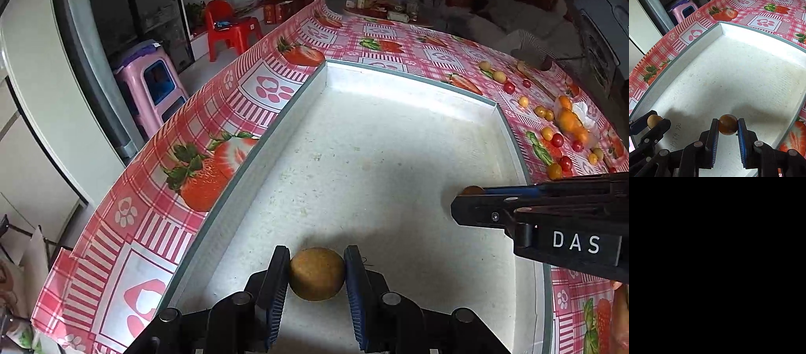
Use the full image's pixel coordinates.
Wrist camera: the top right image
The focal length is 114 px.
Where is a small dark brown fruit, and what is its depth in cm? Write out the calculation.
Location: (728, 124)
Opposite edges: (727, 114), (727, 135)
Span in pixels = 135 - 114 = 21 px
Physical span ≈ 2.2 cm
Distance = focal length · physical span / span in pixels = 114 · 2.2 / 21 = 11.9 cm
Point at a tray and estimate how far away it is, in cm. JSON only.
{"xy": [749, 72], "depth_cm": 17.8}
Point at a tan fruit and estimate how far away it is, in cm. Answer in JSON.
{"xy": [653, 121], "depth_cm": 13.7}
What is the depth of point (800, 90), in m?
0.146
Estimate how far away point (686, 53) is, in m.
0.200
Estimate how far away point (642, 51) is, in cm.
89.7
